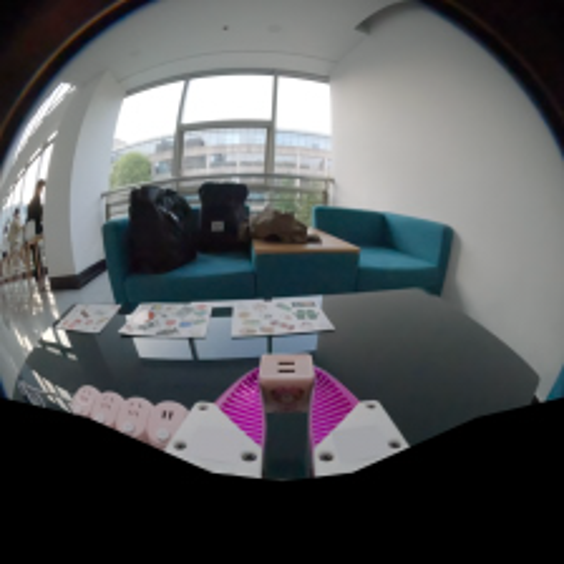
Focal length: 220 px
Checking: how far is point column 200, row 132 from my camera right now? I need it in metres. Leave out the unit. 2.40
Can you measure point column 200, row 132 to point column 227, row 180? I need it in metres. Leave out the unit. 0.89
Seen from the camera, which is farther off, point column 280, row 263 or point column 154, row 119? point column 154, row 119
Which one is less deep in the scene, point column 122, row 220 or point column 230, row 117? point column 122, row 220
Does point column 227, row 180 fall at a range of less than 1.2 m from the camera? nope
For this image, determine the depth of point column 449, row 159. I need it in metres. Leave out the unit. 0.88
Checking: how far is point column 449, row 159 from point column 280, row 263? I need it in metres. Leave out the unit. 1.24
